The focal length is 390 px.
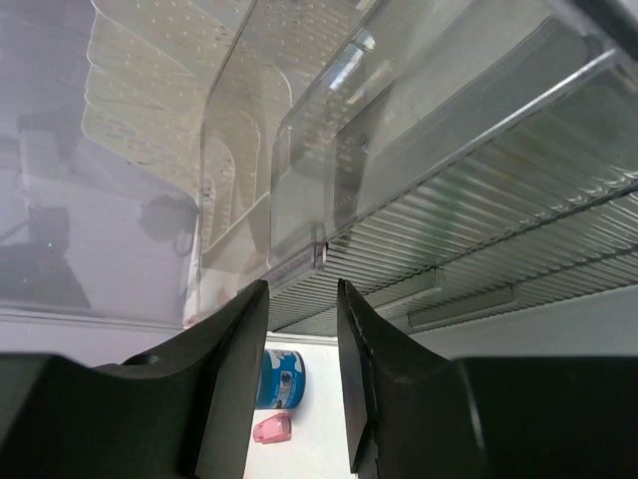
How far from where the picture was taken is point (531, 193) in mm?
102

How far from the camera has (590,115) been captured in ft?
0.245

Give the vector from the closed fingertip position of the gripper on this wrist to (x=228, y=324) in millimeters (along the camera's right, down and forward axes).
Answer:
(-16, 3, -52)

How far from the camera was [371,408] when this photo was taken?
0.206 ft

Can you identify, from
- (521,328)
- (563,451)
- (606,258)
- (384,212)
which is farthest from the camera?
(521,328)

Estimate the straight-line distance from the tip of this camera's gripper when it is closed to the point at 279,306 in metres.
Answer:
0.056

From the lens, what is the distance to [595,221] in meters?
0.116

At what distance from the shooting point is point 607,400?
0.104 feet

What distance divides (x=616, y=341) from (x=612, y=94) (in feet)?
0.541

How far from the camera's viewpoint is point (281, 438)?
0.434 metres

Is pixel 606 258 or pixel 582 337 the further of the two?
pixel 582 337

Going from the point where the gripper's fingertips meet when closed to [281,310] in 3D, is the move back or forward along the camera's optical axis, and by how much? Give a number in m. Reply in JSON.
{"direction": "forward", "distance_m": 0.060}

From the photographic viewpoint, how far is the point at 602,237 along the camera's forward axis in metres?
0.127

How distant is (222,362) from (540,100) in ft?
0.261

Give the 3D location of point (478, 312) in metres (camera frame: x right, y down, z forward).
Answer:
(0.082, 0.035, 0.201)

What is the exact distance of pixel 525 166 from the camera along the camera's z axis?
9.0cm

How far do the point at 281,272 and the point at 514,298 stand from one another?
10.9 centimetres

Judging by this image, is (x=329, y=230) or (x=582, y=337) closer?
(x=329, y=230)

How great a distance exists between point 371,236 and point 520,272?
76 mm

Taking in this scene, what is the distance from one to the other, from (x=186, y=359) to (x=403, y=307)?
15.1 centimetres

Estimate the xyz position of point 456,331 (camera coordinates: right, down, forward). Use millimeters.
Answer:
(94, 59, 268)

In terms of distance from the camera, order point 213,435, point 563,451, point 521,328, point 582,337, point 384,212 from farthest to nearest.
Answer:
point 521,328
point 582,337
point 384,212
point 213,435
point 563,451

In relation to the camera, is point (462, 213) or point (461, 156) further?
point (462, 213)

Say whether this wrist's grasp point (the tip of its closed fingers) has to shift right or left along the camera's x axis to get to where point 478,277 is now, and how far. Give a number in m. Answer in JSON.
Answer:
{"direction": "right", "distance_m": 0.073}

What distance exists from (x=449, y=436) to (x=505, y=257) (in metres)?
0.121

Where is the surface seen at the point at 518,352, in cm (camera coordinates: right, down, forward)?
(11.7, 6.3, 22.7)

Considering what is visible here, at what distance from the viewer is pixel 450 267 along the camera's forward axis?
15.2 centimetres
